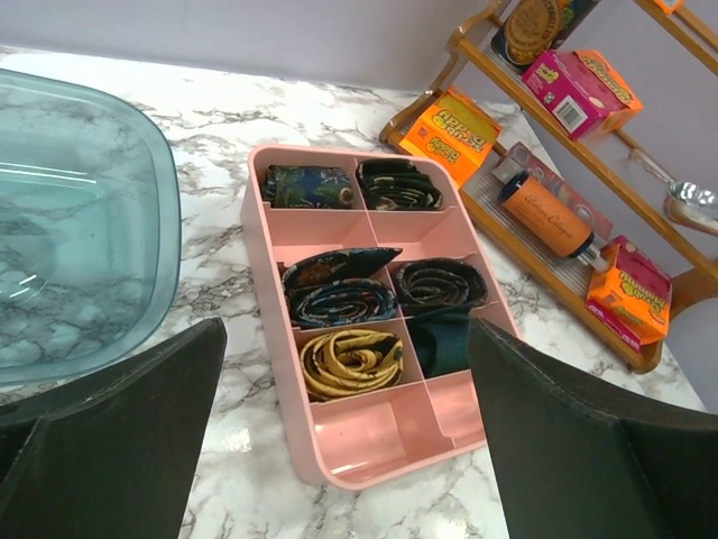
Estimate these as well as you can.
What left-right shift would put the TCP in line with the blue dish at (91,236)?
1) right: 233 millimeters 2) left: 233 millimeters
=> 2
How far ahead of your fingertips is the pink tray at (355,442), counting only the way the gripper faces?
1) 272 millimeters 2) 125 millimeters 3) 26 millimeters 4) 57 millimeters
=> 4
camera to the blue dish distance pls
1) 385 millimeters 2) 211 millimeters 3) 701 millimeters
=> 1
